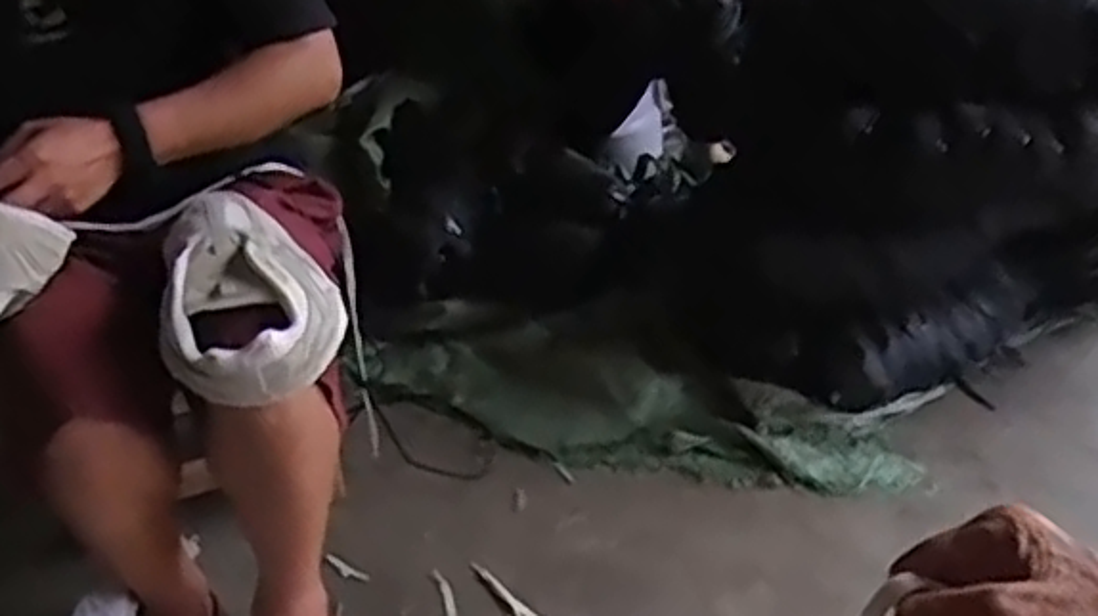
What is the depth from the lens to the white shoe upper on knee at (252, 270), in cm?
99.1
